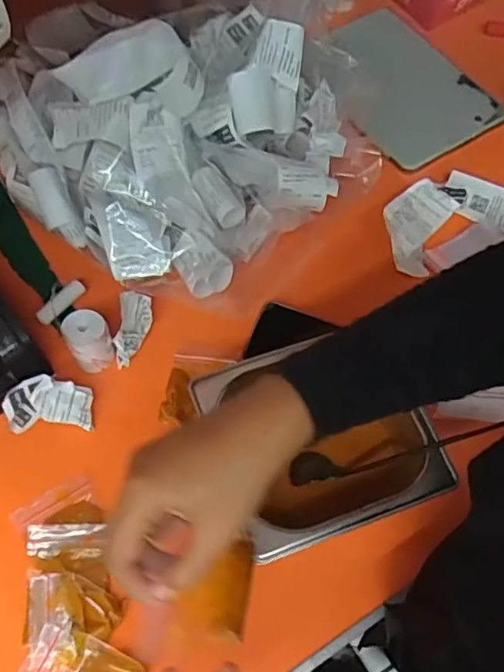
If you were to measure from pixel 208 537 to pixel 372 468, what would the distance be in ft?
0.737

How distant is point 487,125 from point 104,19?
0.479m

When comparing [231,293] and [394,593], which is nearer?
[394,593]

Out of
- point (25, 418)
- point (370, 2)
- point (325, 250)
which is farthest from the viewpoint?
point (370, 2)

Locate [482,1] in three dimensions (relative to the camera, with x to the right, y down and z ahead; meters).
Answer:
(0.330, -0.474, 0.881)

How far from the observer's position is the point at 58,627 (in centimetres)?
46.0

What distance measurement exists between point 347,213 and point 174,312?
22.6cm

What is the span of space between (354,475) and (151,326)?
10.35 inches

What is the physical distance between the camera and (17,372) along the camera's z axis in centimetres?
55.6

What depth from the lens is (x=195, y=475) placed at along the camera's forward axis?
1.017 feet

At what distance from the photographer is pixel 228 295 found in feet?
2.086

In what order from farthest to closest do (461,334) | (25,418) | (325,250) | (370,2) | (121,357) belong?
(370,2) > (325,250) > (121,357) > (25,418) > (461,334)

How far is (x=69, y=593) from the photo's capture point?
46.9cm

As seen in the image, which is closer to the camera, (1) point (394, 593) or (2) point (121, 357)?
(1) point (394, 593)

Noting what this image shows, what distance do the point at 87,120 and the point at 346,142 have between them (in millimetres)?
267

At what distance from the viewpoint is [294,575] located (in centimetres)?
50.6

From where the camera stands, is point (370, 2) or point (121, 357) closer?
point (121, 357)

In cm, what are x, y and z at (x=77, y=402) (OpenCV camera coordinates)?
(-16.5, 6.4, 56.2)

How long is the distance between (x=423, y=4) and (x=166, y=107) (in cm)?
48.3

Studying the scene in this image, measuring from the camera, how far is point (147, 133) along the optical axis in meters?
0.621

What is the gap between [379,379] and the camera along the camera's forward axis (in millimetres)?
408

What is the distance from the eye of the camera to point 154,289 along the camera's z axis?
616mm

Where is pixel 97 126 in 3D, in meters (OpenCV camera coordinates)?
(-0.149, -0.200, 0.597)
